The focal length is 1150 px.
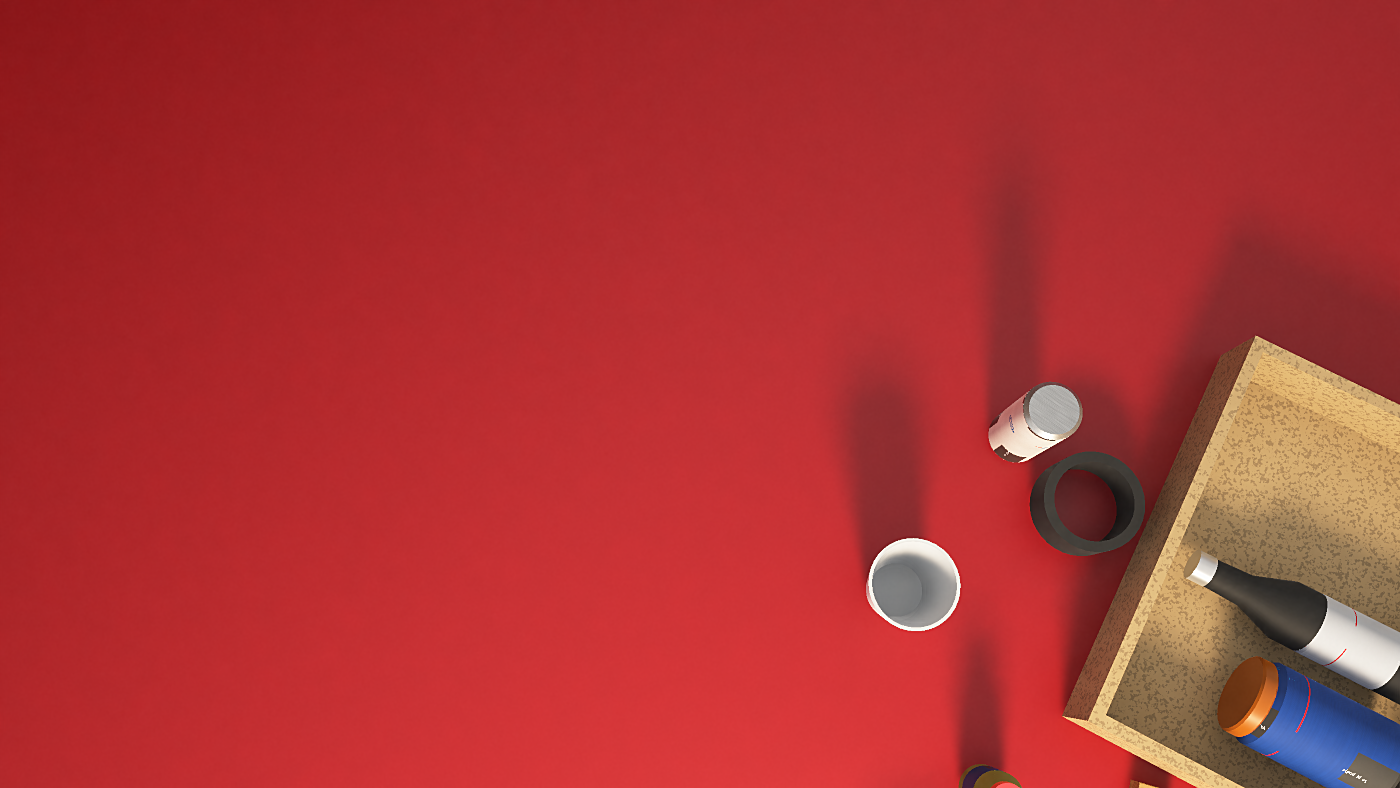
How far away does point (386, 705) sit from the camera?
3.577 ft

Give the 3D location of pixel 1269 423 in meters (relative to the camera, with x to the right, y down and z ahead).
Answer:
(0.570, 0.030, 1.147)

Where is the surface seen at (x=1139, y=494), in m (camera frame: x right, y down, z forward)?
(0.417, 0.095, 1.086)

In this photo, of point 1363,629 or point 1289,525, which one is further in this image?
point 1289,525

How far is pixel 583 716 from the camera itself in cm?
108.8

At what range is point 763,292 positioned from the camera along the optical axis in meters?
1.18

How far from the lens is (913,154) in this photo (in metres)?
1.21

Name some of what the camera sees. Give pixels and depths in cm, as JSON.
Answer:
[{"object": "cup", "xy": [913, 584], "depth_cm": 111.1}, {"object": "can", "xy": [1035, 422], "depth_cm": 101.4}]

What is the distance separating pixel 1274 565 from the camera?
43.96 inches

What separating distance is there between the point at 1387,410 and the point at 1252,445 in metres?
0.12

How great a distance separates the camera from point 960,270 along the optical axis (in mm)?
1185

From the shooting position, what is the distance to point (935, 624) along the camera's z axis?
3.303 ft

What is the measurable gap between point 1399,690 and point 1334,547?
0.471ft

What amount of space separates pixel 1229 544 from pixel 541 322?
71.7 centimetres

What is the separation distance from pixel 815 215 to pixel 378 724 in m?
0.67

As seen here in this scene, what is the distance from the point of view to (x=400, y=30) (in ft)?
4.08

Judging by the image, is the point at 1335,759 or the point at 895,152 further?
the point at 895,152

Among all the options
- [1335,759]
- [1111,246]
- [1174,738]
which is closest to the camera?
[1335,759]
